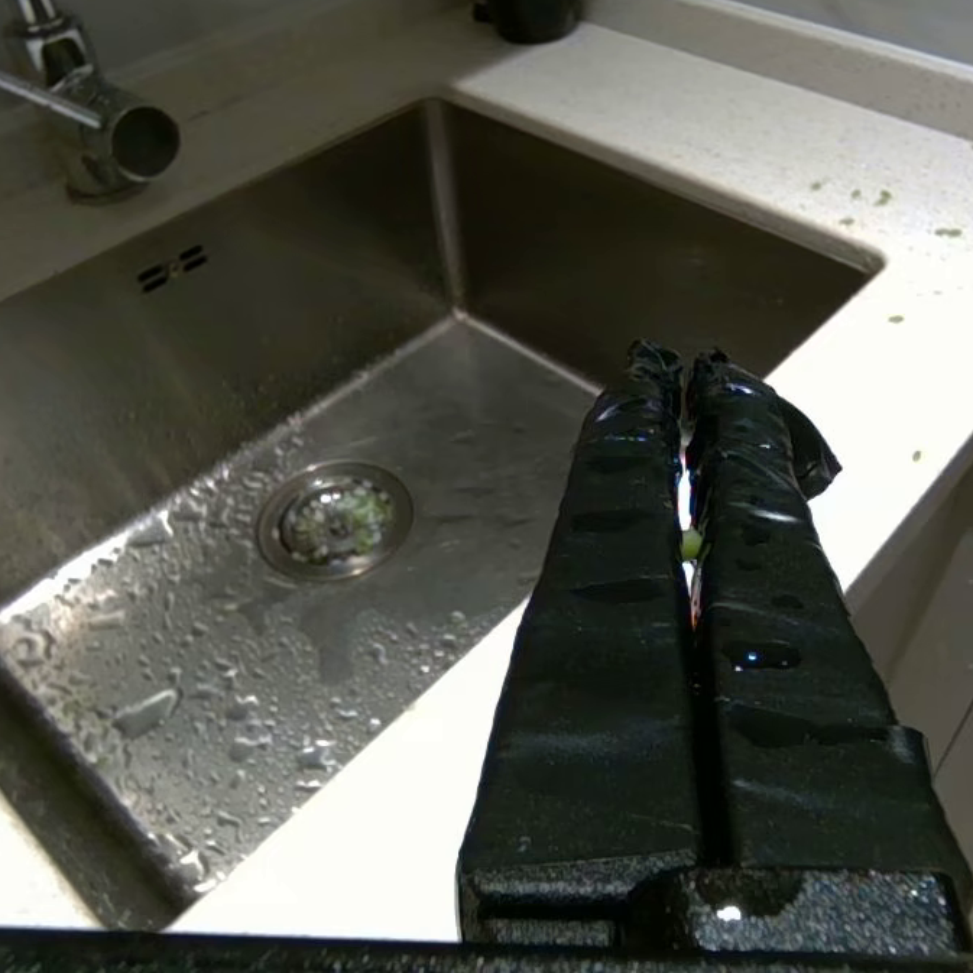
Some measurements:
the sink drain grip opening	11.4 cm.
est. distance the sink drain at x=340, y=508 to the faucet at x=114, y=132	29.7 cm.
